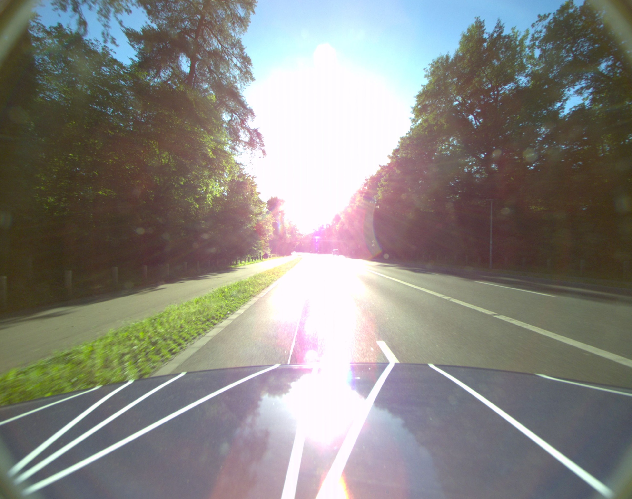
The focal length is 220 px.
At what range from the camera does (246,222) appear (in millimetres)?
23420

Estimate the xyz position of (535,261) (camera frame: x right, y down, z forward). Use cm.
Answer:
(1628, 71, 1653)

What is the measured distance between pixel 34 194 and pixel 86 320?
5.29 meters

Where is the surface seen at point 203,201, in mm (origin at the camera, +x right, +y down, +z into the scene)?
(-6907, -3054, 13538)

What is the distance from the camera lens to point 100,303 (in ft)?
23.9

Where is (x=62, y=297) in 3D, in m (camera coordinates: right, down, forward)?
(-8.33, 1.49, 7.26)

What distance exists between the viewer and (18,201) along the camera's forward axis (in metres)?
6.90

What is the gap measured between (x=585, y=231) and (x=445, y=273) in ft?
30.1

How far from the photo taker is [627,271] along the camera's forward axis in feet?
34.6

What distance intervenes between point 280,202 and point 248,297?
240ft

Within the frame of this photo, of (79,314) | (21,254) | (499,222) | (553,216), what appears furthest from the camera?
(553,216)

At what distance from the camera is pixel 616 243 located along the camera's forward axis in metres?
11.3

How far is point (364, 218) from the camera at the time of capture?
140ft

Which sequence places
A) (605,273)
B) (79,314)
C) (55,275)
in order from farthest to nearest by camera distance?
1. (605,273)
2. (55,275)
3. (79,314)

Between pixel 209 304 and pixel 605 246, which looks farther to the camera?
pixel 605 246

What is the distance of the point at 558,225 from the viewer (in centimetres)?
1585

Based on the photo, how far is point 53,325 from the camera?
521 centimetres

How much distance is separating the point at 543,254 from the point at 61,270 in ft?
85.9

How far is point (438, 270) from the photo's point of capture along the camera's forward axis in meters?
16.4

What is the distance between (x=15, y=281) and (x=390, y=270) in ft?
61.1

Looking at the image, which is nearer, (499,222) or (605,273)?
(605,273)

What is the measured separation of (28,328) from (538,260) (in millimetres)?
25074

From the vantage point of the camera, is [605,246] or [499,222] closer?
[605,246]
